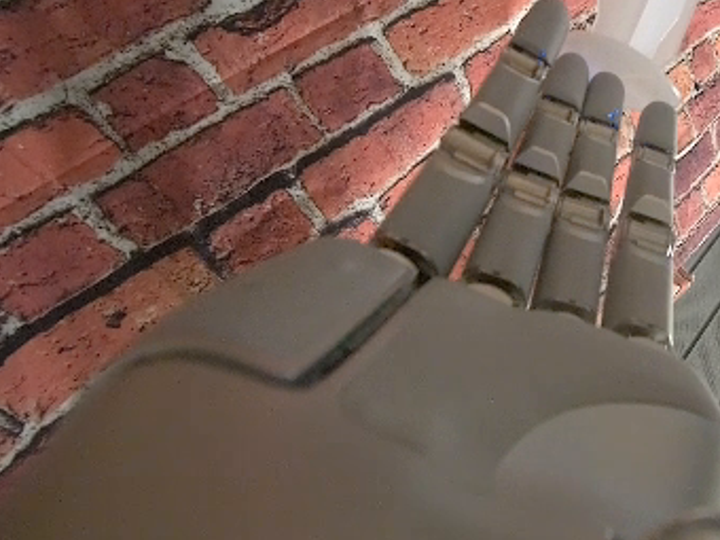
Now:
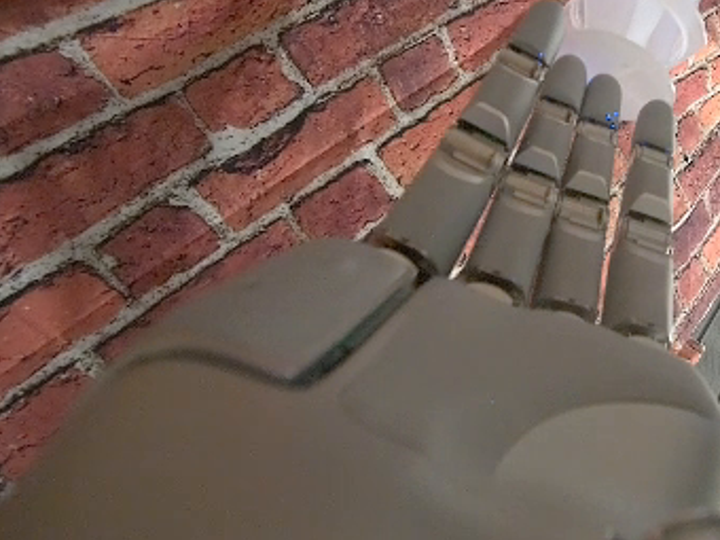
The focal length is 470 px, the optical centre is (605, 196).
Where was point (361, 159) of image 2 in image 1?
[366, 37]
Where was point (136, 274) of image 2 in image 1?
[132, 126]
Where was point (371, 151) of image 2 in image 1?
[377, 29]
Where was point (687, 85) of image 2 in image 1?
[707, 10]
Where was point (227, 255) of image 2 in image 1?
[226, 118]
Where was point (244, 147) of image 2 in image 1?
[244, 6]
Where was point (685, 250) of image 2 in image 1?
[686, 180]
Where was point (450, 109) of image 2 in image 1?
out of view
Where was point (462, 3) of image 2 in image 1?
out of view
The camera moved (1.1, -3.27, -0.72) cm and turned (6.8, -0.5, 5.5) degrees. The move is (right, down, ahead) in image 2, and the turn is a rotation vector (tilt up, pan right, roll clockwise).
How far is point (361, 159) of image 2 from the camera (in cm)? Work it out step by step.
Same point in image 1: (366, 37)
Lens distortion: small, but non-square pixels can throw off triangulation
Depth ~ 51.2 cm
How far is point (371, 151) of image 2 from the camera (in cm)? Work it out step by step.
Same point in image 1: (377, 29)
Lens distortion: small, but non-square pixels can throw off triangulation
Depth ~ 51.9 cm
